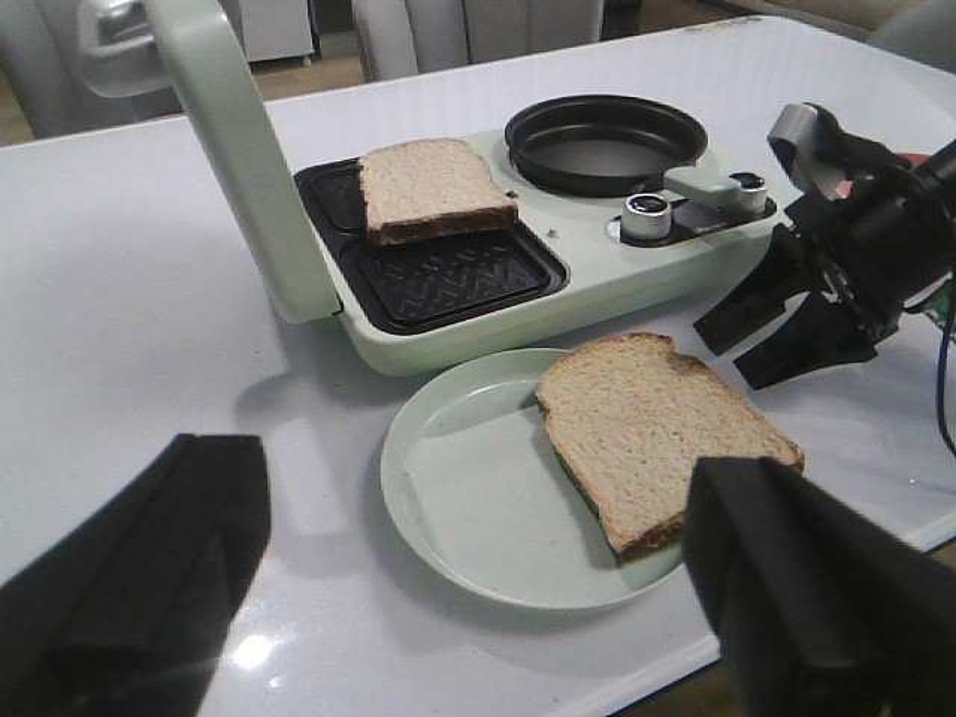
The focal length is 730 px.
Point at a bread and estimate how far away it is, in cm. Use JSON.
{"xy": [635, 410], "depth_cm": 42.5}
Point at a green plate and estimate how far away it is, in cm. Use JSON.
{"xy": [483, 501], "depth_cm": 40.2}
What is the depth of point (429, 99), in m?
0.894
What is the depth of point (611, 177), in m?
0.542
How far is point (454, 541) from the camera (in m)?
0.380
